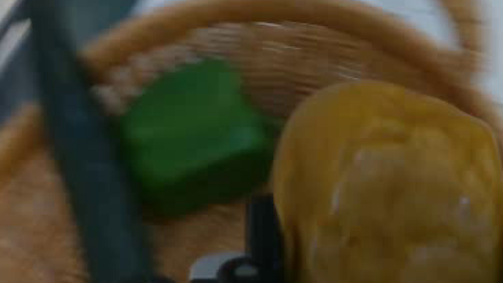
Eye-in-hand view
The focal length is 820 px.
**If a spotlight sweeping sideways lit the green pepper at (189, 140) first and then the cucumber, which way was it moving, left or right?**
left

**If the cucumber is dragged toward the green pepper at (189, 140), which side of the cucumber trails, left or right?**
left

